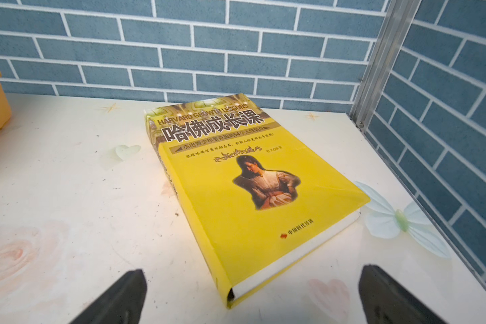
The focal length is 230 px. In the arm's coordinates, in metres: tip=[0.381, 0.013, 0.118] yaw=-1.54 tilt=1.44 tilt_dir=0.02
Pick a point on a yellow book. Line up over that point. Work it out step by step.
Yellow book: at (252, 182)
Where the gripper would land: below the image
Offset right in the image: about 0.010 m
Offset up in the image: about 0.133 m
Image right, in the arm's axes = (cos(yaw), sin(yaw)) = (cos(-1.54), sin(-1.54)) = (0.031, -1.000)
Image up, in the arm's axes = (-sin(yaw), cos(yaw)) = (1.000, 0.031)
Move = offset right * image right + offset up * image up = 0.010 * (0.031, -1.000) + 0.133 * (1.000, 0.031) = (0.133, -0.006) m
Goal = tip + move = (0.381, 0.013) + (0.133, -0.006) = (0.514, 0.007) m
Distance to move = sqrt(0.133^2 + (-0.006)^2) = 0.133 m
Lined up before the move (within 0.02 m)? 0.133 >= 0.02, so no
